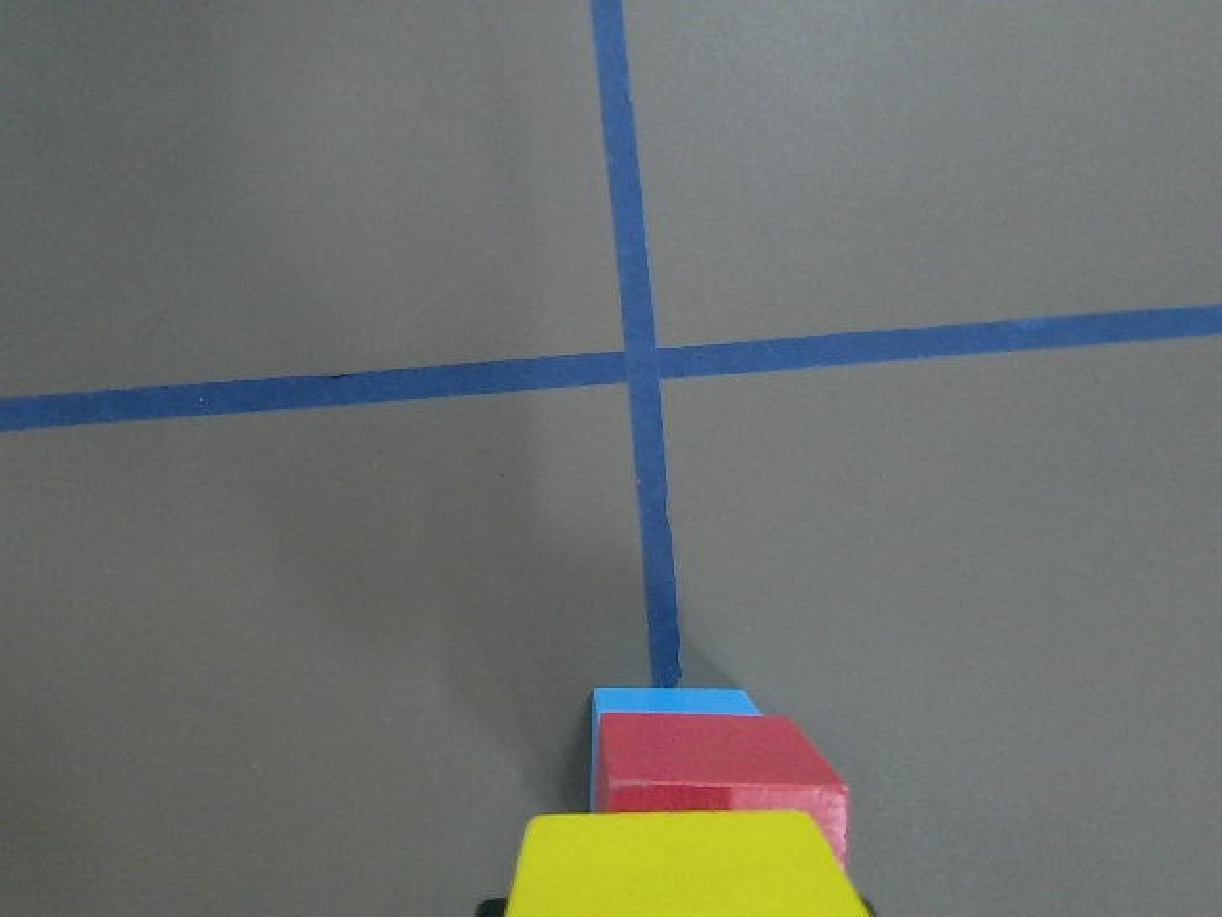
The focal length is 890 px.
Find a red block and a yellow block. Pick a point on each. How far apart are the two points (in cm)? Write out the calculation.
Red block: pixel (663, 763), depth ≈ 19.5 cm
Yellow block: pixel (625, 864), depth ≈ 14.3 cm
Offset in the image plane ≈ 0.9 cm
Depth offset = 19.5 - 14.3 = 5.2 cm
Straight-line distance = √(offset in the image plane² + depth offset²) = √(0.9² + 5.2²) = 5.3 cm
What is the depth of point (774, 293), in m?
0.28
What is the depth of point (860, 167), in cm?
27.9
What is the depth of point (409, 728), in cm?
27.6
